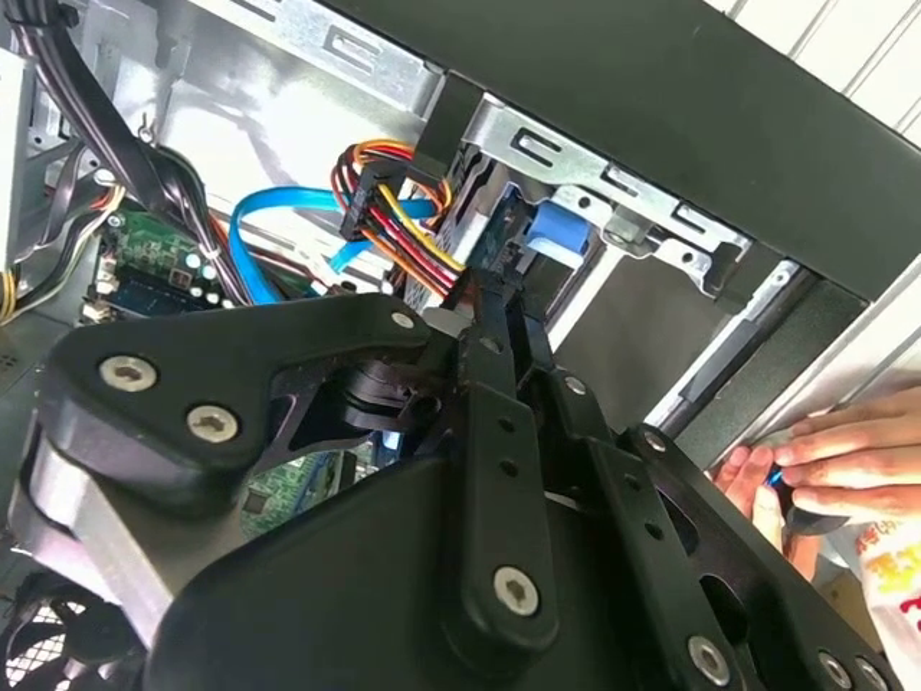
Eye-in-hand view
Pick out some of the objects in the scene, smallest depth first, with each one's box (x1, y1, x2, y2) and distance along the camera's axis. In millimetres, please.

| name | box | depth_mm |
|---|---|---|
| blue plastic latch | [527, 202, 590, 269] | 159 |
| blue flat cable | [227, 187, 437, 305] | 161 |
| multicolored power cable | [331, 140, 463, 297] | 164 |
| black cable bundle | [37, 143, 86, 248] | 224 |
| blue flat cable | [330, 240, 373, 274] | 255 |
| green circuit board | [112, 212, 201, 289] | 306 |
| black cable bundle | [16, 213, 96, 312] | 310 |
| black cooling fan | [0, 572, 144, 691] | 335 |
| green circuit board | [242, 455, 319, 538] | 413 |

